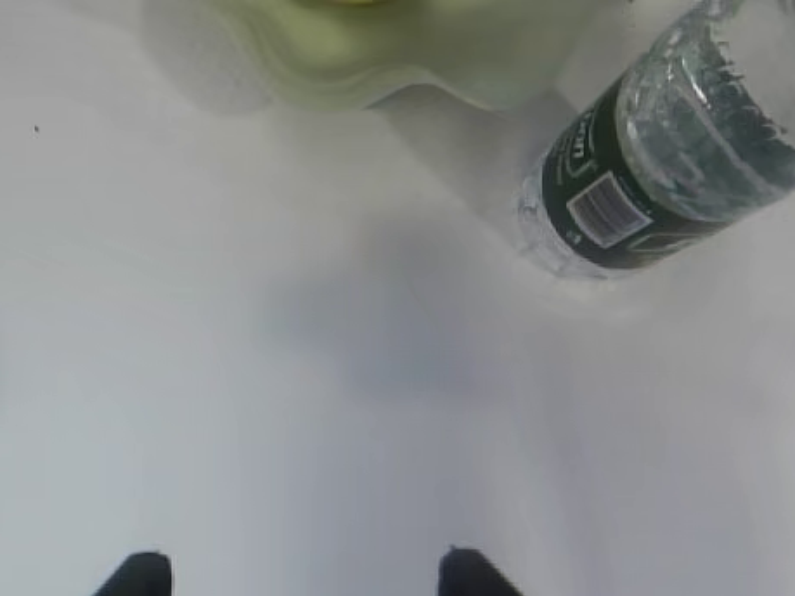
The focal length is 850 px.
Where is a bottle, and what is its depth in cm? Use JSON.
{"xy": [723, 122], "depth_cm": 22.7}
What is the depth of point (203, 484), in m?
0.31
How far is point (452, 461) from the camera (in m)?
0.33
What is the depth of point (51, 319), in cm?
31.5
